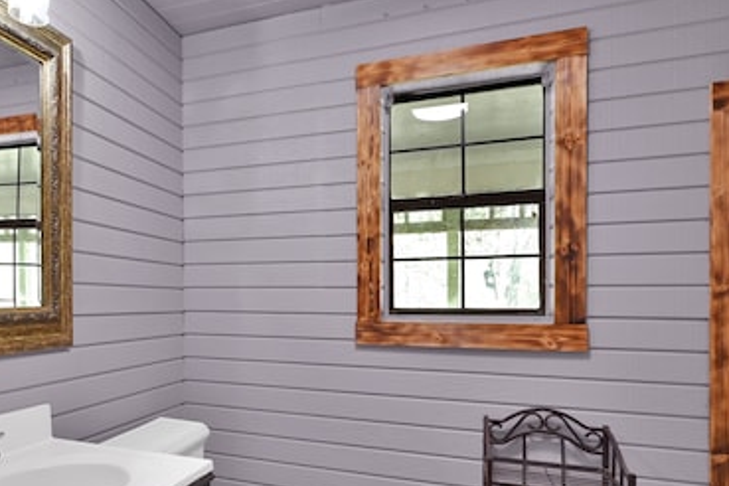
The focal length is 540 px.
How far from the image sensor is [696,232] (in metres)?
2.00

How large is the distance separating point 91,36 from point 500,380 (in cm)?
191

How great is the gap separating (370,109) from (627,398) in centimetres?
139

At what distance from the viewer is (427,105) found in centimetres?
236

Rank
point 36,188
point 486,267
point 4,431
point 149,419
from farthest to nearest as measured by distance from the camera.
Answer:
point 486,267 → point 149,419 → point 36,188 → point 4,431

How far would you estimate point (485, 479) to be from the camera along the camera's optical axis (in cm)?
181

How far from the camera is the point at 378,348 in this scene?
7.07 ft

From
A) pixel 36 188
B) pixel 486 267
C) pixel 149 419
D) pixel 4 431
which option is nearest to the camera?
pixel 4 431

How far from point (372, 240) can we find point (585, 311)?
78cm

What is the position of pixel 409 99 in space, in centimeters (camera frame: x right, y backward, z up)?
(15, -232, 56)

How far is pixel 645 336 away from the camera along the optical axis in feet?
6.54

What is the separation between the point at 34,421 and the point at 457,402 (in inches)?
58.1

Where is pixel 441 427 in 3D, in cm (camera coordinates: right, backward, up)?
(28, -207, -71)

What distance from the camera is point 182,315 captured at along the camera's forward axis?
2321 millimetres

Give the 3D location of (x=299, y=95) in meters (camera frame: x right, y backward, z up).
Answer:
(-0.29, -2.31, 0.60)

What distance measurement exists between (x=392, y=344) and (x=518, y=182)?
79 centimetres

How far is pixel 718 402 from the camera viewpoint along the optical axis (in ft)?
6.29

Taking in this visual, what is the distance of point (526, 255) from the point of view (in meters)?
2.19

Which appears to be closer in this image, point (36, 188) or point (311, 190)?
point (36, 188)

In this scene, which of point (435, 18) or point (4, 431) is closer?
point (4, 431)

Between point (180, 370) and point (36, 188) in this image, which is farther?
point (180, 370)

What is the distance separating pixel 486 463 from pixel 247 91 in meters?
1.74

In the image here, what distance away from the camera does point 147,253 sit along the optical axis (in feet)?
6.77
